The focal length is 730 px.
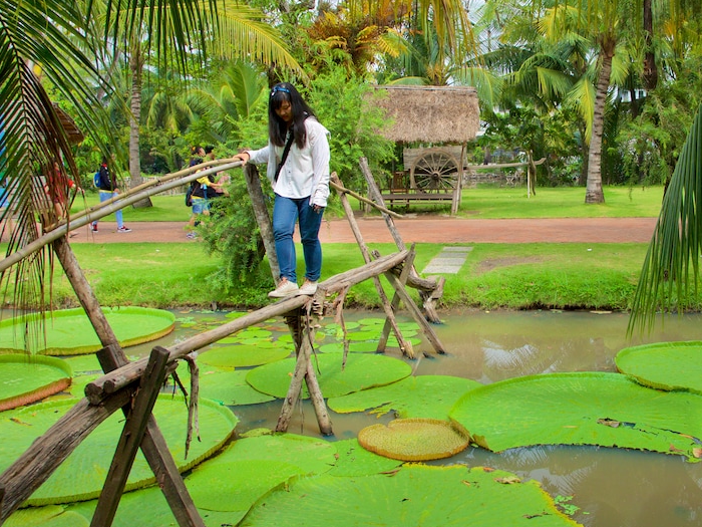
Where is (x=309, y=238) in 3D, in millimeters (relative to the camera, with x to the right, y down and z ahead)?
(-271, -166, 4908)

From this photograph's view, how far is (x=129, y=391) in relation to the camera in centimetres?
268

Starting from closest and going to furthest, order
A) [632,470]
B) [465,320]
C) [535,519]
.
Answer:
[535,519] → [632,470] → [465,320]

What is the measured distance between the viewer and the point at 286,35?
12516 mm

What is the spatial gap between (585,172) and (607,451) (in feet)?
66.0

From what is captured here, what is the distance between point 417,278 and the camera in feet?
19.3

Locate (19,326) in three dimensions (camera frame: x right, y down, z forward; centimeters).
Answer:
(-293, 56, 681)

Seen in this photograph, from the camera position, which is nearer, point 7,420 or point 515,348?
point 7,420

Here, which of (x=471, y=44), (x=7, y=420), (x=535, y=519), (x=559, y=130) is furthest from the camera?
(x=559, y=130)

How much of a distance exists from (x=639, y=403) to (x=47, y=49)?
354 centimetres

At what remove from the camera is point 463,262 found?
8.07 m

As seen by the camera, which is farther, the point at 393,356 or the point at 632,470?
the point at 393,356

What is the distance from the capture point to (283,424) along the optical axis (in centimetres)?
413

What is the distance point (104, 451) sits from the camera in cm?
384

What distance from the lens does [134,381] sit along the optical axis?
2658mm

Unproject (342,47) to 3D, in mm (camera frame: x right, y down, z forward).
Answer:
(-145, -3999, 13694)

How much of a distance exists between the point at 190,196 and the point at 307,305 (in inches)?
306

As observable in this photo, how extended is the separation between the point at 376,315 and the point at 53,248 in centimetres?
475

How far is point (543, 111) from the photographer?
23.3 m

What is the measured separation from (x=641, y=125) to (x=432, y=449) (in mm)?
5034

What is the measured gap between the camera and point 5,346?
6235mm

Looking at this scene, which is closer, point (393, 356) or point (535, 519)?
point (535, 519)

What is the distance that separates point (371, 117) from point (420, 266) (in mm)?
1721
